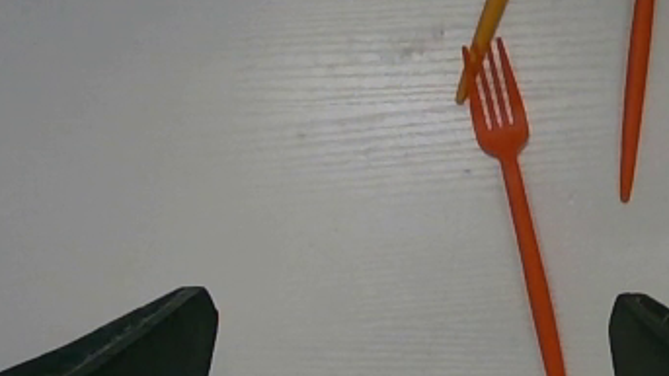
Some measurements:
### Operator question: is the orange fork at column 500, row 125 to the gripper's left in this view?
Nope

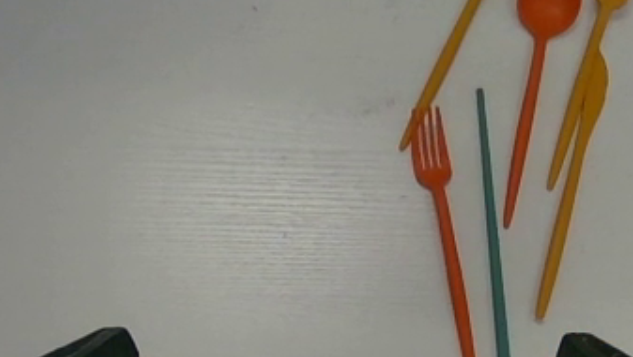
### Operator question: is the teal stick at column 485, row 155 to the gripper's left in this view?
Nope

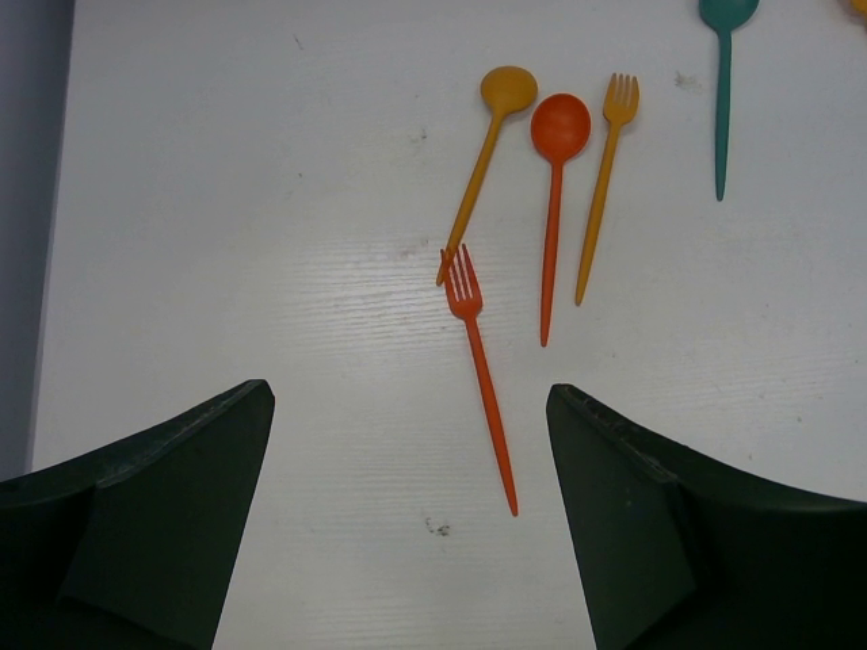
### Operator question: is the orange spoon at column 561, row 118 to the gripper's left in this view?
Nope

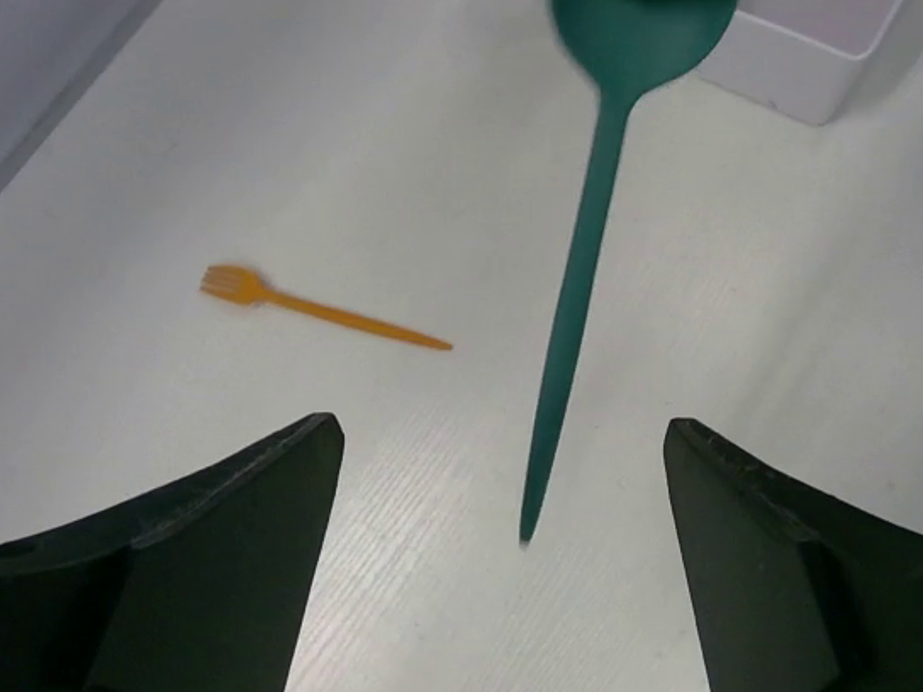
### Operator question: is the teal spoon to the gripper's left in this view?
Nope

